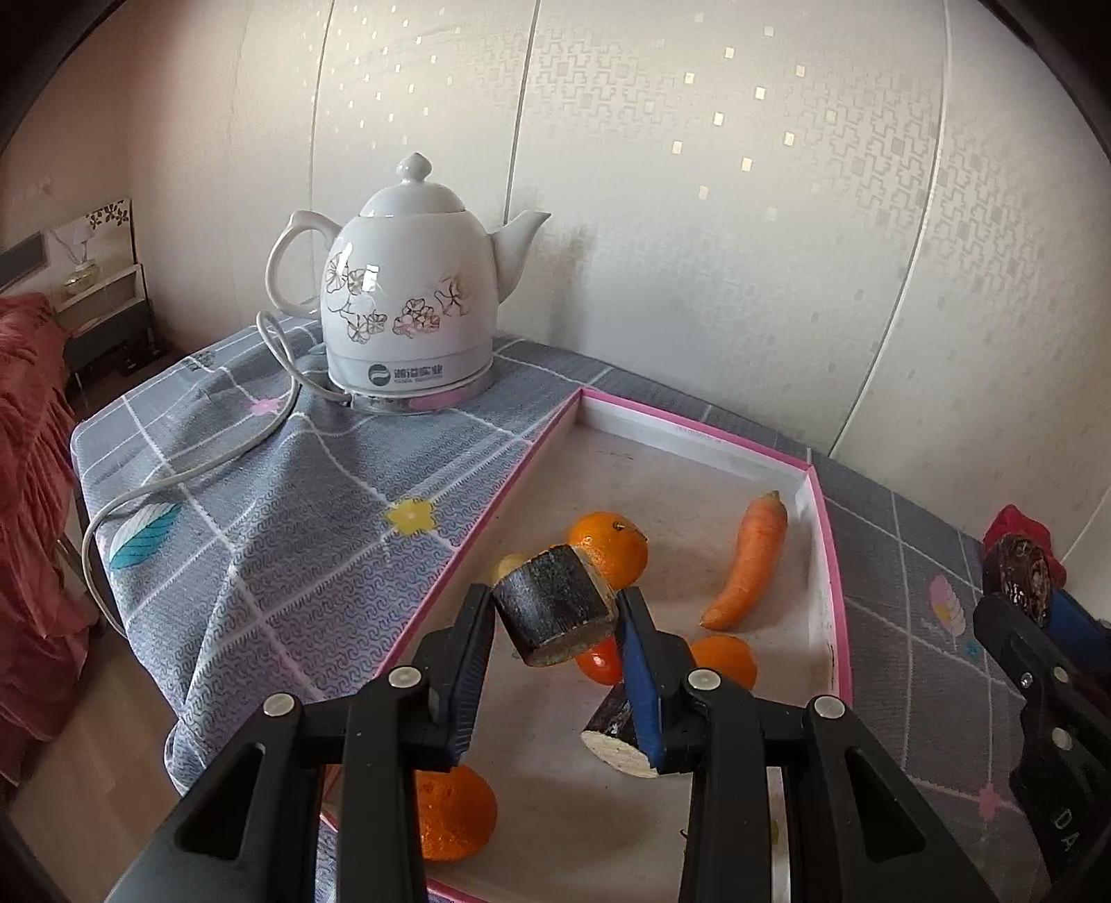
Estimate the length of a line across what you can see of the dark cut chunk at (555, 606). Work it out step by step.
Actual span ~ 2.8 cm
Opposite edges: (508, 632), (604, 580)
Apparent span = sqrt((604 - 508)**2 + (632 - 580)**2) = 109 px
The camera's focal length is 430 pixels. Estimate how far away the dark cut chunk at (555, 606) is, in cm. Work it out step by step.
Depth = focal length * actual span / apparent span = 430 * 2.8 / 109 = 11.0 cm
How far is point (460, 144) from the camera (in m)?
0.354
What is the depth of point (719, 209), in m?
0.293
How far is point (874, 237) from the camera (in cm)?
23.4
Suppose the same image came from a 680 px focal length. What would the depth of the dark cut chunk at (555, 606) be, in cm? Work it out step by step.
Depth = focal length * actual span / apparent span = 680 * 2.8 / 109 = 17.5 cm
